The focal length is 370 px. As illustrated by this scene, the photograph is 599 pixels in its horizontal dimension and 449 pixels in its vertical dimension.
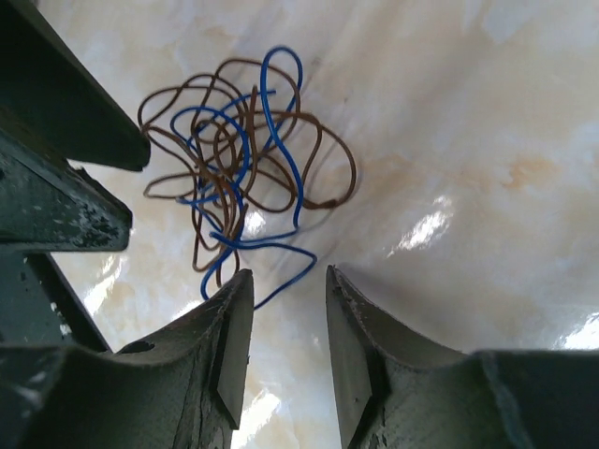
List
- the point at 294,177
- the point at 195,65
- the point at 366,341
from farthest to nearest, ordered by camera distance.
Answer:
the point at 195,65 → the point at 294,177 → the point at 366,341

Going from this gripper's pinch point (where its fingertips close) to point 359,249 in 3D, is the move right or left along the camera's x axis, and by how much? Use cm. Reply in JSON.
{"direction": "right", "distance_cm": 2.8}

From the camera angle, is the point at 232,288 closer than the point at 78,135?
Yes

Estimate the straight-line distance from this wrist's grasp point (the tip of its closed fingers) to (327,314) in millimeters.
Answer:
21

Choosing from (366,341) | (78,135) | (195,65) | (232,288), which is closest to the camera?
(366,341)

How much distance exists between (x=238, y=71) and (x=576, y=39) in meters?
0.135

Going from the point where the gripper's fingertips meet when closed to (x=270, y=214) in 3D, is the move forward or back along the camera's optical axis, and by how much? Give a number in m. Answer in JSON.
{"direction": "forward", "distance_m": 0.020}

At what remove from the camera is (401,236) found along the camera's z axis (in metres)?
0.143

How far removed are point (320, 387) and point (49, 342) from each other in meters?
0.193

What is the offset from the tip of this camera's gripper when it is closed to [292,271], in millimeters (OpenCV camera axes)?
(1, -1, 14)

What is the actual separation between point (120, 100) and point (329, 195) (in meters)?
0.147

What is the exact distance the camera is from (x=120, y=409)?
0.041 meters

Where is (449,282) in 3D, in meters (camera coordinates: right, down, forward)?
(0.055, 0.020, 0.134)

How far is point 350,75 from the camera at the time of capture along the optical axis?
0.153 meters

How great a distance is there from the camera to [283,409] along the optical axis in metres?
0.165

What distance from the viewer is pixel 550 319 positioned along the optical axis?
120 millimetres

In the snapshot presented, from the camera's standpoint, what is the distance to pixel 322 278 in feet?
0.515

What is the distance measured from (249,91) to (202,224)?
70 mm

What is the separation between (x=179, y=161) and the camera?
0.194 meters

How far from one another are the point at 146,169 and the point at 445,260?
16.2cm

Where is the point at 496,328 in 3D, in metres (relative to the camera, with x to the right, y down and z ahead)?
(0.069, 0.035, 0.127)

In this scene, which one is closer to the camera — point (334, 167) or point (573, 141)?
point (573, 141)

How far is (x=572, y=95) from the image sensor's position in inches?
4.68

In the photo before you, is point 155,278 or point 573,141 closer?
point 573,141

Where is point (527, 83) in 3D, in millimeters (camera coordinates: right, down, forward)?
(78, -49, 124)

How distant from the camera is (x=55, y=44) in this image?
121 mm

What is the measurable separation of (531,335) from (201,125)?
169 mm
